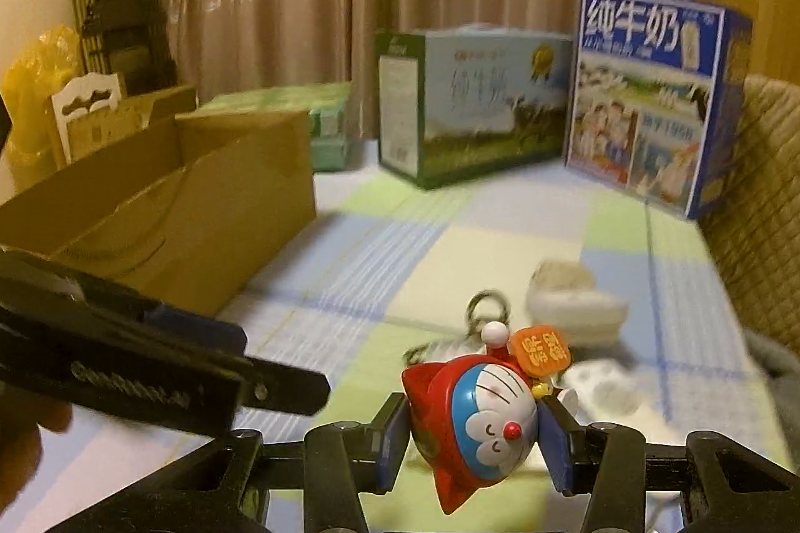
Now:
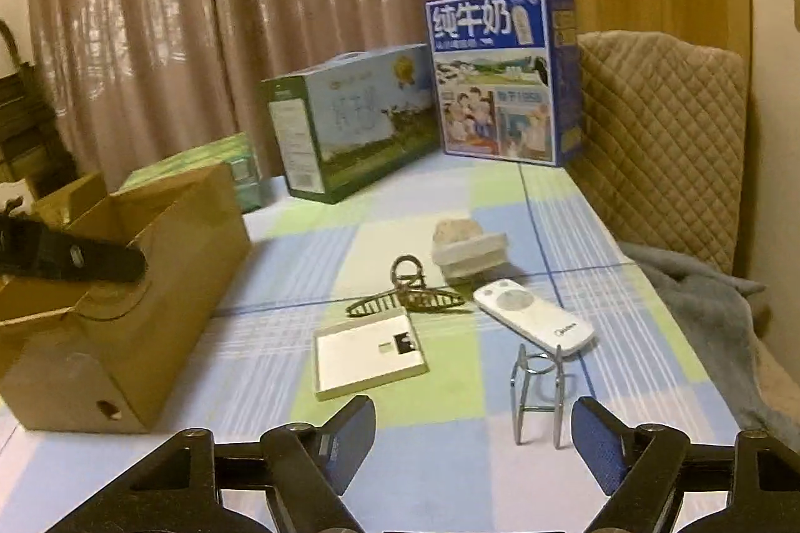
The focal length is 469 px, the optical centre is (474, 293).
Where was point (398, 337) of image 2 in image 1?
hidden
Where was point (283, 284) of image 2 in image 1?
[337, 276]
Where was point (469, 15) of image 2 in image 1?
[631, 17]
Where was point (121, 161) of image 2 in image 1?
[222, 81]
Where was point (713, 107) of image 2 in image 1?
out of view
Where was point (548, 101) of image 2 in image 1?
[699, 141]
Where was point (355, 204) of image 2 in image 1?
[449, 198]
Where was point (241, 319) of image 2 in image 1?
[273, 306]
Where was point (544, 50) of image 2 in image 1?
[709, 81]
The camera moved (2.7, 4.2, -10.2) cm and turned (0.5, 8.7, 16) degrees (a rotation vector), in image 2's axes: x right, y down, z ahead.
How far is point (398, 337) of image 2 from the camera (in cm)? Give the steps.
Match in image 1: hidden, so can't triangulate
Depth by eye: about 39.8 cm
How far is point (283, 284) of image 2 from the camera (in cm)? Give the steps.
Match in image 1: (337, 276)
Lens distortion: too large to triangulate
Depth by eye: about 49.7 cm
